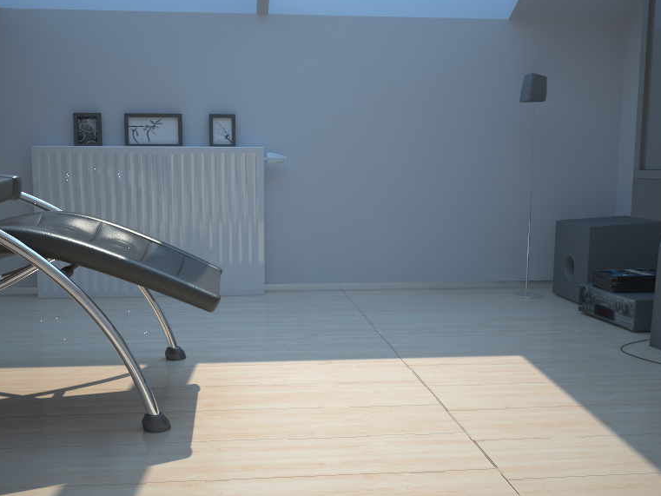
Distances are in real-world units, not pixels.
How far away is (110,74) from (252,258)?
123 centimetres

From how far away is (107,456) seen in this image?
1.88m

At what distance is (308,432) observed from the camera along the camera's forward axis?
6.77ft

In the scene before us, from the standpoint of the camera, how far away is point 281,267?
4.30 metres

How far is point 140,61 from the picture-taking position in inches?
161

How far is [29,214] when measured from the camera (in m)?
2.61

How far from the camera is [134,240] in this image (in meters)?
2.56

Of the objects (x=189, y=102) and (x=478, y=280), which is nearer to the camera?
(x=189, y=102)

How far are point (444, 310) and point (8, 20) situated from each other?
2681mm

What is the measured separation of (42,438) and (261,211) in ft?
7.47

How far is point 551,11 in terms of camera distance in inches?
168

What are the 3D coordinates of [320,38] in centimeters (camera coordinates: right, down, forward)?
(-6, -113, 419)

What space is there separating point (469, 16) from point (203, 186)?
1.73 m

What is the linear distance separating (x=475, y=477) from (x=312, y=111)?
2.80m

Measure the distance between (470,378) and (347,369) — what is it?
424mm

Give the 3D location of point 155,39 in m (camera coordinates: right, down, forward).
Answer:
(-0.93, -1.10, 4.08)

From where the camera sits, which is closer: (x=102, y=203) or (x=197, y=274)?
(x=197, y=274)

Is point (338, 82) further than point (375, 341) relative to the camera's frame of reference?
Yes

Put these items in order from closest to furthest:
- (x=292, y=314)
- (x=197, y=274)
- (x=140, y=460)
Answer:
(x=140, y=460) → (x=197, y=274) → (x=292, y=314)

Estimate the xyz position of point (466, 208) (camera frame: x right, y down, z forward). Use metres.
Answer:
(0.77, -0.22, 4.40)

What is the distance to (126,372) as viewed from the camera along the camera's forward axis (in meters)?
2.63

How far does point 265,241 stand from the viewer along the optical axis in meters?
4.27

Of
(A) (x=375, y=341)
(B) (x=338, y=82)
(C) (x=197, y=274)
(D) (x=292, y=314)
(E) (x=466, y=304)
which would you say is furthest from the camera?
(B) (x=338, y=82)
